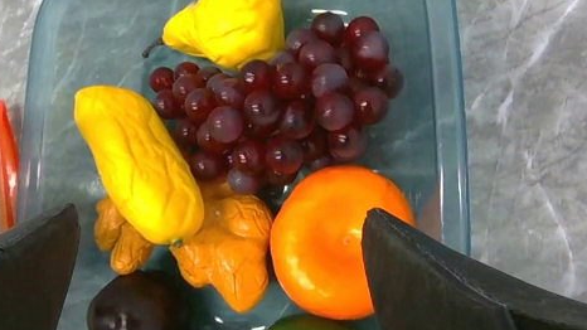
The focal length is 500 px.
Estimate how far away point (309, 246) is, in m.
0.27
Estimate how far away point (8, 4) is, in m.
0.43
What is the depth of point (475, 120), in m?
0.30
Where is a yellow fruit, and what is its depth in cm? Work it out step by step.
Location: (144, 171)
Opposite edges: (101, 180), (174, 143)
Apparent size = sqrt((174 - 101)^2 + (180 - 143)^2) = 82 px
True size ≈ 4.8 cm
Distance from the camera = focal length * true size / apparent size = 500 * 4.8 / 82 = 29.3 cm
